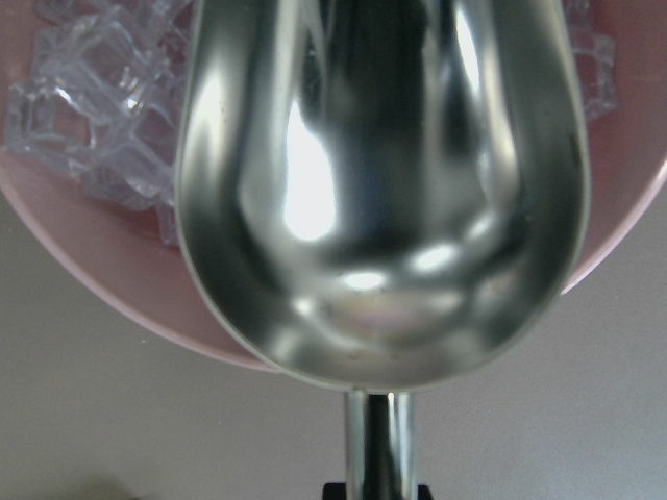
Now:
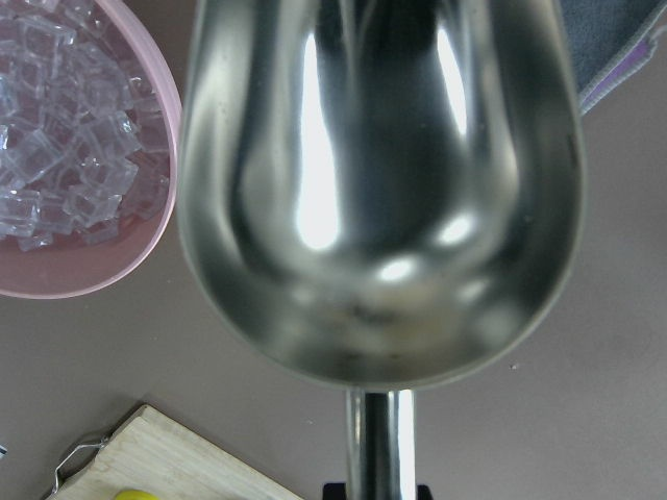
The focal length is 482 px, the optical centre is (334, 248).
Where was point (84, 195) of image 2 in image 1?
hidden
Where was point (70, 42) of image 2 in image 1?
out of view
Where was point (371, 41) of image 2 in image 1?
moved
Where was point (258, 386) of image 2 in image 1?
out of view
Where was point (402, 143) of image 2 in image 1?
moved
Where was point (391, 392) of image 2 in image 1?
moved
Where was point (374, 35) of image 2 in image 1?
moved
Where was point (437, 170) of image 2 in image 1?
moved
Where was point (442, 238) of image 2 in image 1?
moved
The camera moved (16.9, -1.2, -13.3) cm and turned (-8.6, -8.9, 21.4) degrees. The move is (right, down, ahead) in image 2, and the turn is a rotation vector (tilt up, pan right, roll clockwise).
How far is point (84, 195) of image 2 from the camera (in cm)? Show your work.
Same point in image 1: hidden, so can't triangulate
Depth: about 29.9 cm
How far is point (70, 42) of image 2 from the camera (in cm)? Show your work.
Same point in image 1: out of view, so can't triangulate
Depth: about 26.9 cm
